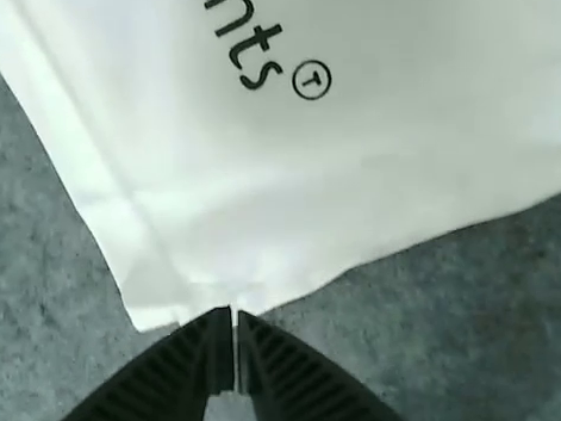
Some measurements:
Which sits closer to the camera, point (410, 7) or point (82, 418), in this frame?
Answer: point (82, 418)
From this vantage point, how far off is point (522, 24), in centimeters? Just the number.
Answer: 16.0
Depth to point (176, 385), please. (Unit: centimeters) Just the number.
Answer: 10.2
Checking: how far is point (432, 420) from my camera right now, in centimeters? Just the number.
Answer: 20.9
How far is point (463, 341) from me, looking through this camera, in centimeters? Just the number.
Answer: 20.0
If you stretched a string from point (463, 341) straight to point (82, 418), how long would it be, in centimeters? Just the number.
Answer: 15.0
